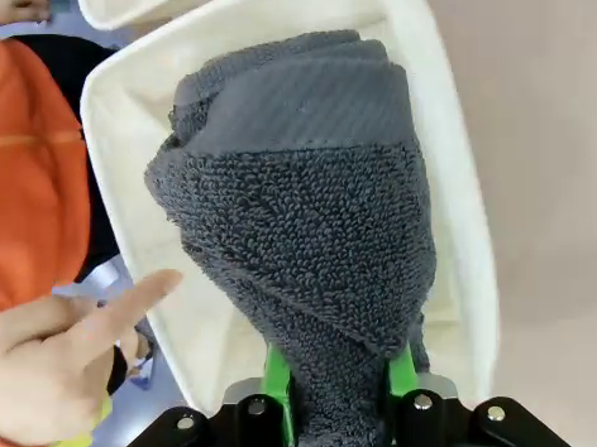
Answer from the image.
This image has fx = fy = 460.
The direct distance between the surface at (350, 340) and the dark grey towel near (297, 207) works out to 37 mm.
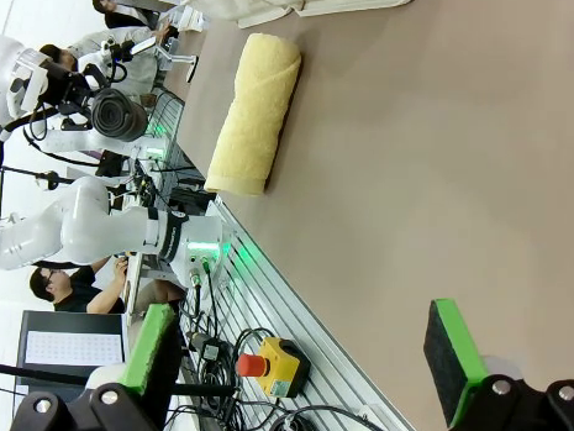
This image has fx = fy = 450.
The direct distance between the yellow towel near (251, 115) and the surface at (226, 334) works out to 626 mm.
